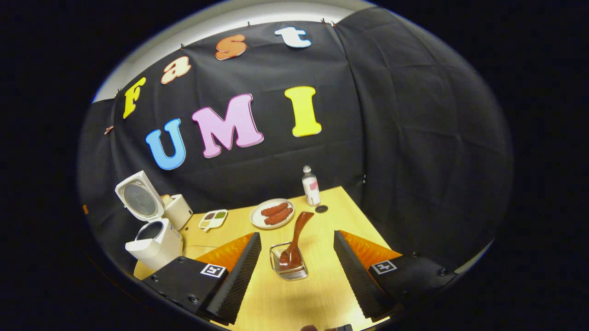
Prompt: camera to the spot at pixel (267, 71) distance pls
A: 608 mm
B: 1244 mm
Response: A: 608 mm

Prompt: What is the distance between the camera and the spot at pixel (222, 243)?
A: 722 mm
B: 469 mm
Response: B: 469 mm

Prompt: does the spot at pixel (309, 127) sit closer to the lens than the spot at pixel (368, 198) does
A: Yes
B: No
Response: A: Yes

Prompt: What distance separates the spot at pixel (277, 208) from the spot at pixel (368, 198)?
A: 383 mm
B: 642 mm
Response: B: 642 mm

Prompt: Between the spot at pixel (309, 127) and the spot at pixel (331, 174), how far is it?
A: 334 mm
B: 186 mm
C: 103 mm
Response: A: 334 mm

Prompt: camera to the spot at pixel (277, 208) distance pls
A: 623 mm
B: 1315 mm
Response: A: 623 mm

